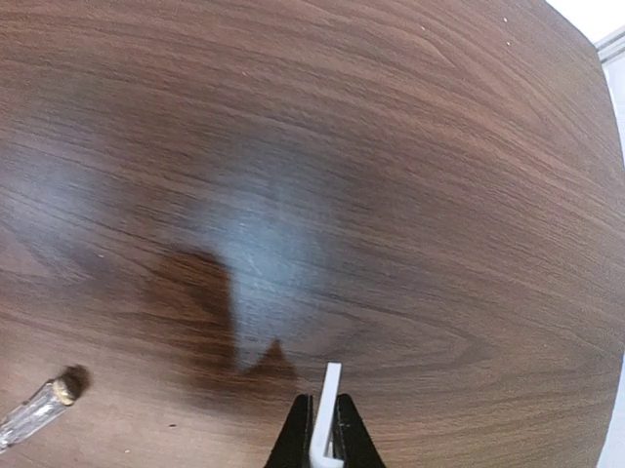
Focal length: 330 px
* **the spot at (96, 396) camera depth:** 11.5 cm
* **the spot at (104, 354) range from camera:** 12.0 cm
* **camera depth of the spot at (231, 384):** 13.5 cm
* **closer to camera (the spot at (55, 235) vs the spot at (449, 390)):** The spot at (55, 235)
